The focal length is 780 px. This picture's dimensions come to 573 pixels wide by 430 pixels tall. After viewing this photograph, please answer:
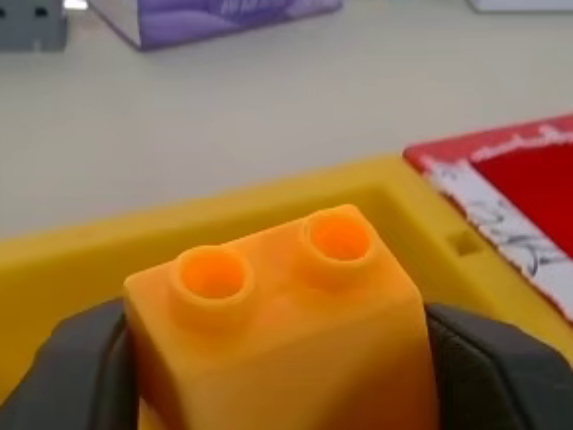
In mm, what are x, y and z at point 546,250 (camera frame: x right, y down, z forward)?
(52, 7, 161)

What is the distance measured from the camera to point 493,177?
19.0 centimetres

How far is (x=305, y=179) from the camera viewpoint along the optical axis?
0.174 metres

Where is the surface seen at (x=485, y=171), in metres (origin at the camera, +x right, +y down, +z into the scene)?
(0.046, -0.010, 0.188)

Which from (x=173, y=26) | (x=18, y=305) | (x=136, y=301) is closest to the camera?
(x=136, y=301)

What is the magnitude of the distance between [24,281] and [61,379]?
71 mm

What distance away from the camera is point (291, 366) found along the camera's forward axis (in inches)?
3.36

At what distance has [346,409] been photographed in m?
0.089

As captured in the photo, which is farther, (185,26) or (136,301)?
(185,26)

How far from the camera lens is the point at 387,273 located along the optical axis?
9.3cm

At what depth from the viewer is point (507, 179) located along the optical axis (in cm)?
19.2

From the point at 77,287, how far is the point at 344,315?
8.1cm

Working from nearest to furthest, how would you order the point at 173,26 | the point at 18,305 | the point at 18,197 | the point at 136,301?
the point at 136,301, the point at 18,305, the point at 18,197, the point at 173,26

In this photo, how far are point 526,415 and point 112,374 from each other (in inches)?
1.69

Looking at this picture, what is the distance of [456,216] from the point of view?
16.9 cm

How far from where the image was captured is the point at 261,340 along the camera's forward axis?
3.34 inches

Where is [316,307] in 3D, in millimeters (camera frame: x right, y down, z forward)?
(3, 11, 89)

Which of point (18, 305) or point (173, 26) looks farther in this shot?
point (173, 26)

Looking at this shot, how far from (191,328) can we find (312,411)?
17 mm

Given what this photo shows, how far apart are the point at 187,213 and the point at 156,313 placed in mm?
74

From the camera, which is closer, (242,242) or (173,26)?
(242,242)

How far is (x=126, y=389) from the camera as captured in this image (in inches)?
3.50
